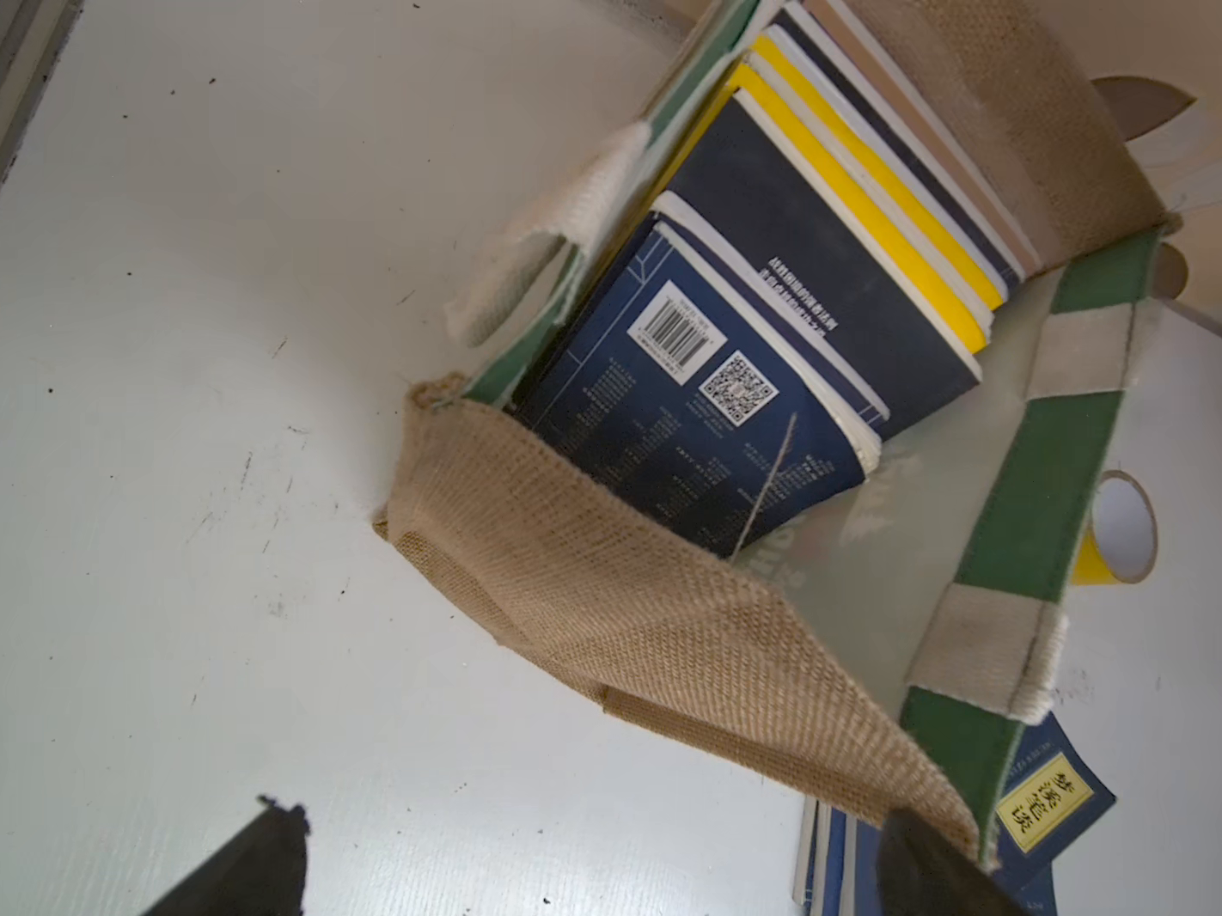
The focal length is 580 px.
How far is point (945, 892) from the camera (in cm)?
7.7
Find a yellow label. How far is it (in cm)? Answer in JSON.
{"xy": [1054, 792], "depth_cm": 41.2}
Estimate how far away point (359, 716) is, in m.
0.32
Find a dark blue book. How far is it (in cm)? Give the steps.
Position in the image: (671, 399)
Edges: (583, 314), (816, 501)
Size in pixels = √((816 − 583)² + (501 − 314)²) = 299 px
Real size ≈ 13.3 cm
Depth = focal length × real size / size in pixels = 580 × 13.3 / 299 = 25.8 cm
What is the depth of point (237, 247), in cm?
33.3
